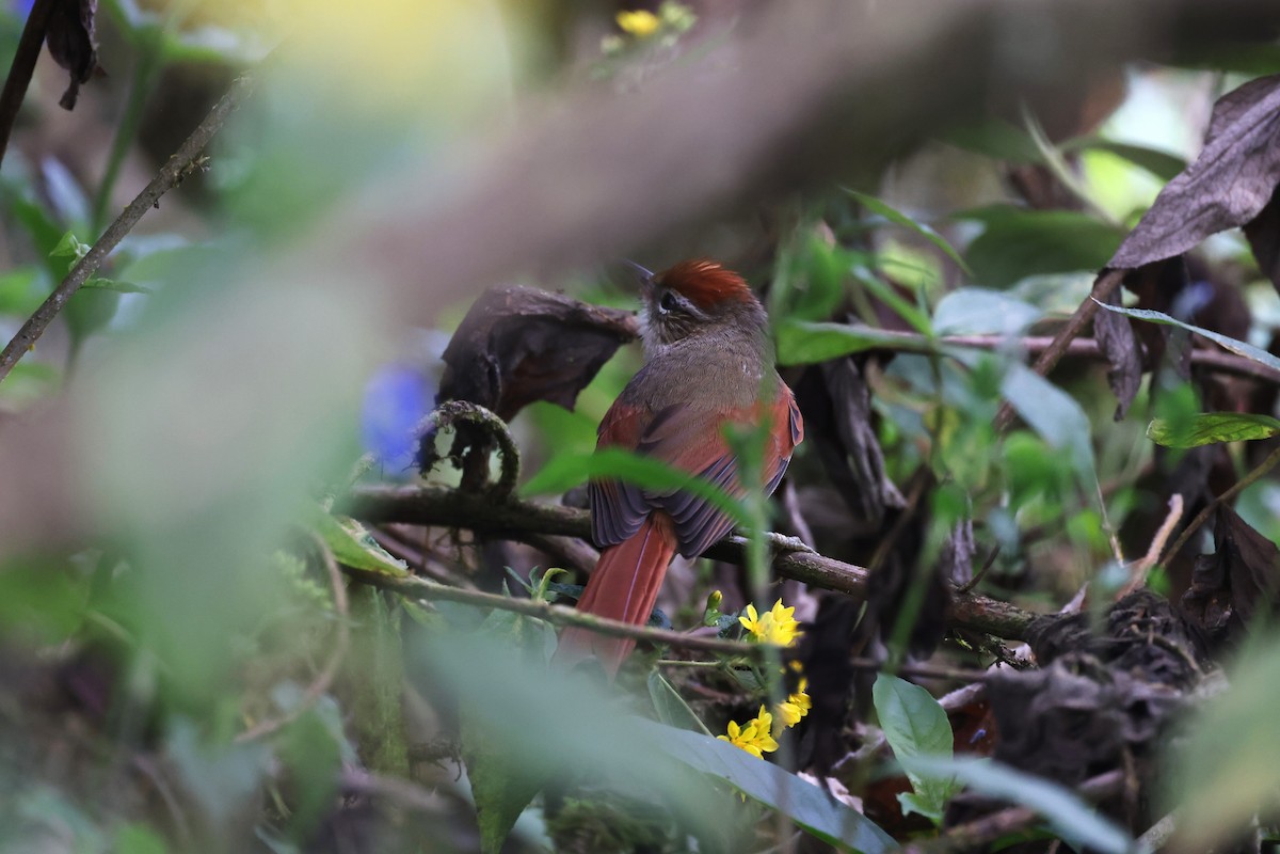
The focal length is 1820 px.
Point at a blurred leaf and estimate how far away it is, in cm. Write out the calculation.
Position in the image: (633, 474)
Opposite edges: (543, 467), (740, 502)
Size in the image = √((740 - 543)² + (502 - 467)²) = 200 px
Actual size ≈ 6.3 cm
Distance = focal length × actual size / size in the image = 1820 × 6.3 / 200 = 57.3 cm
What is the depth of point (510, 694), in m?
0.529
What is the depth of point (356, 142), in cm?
46.8
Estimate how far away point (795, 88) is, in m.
0.493
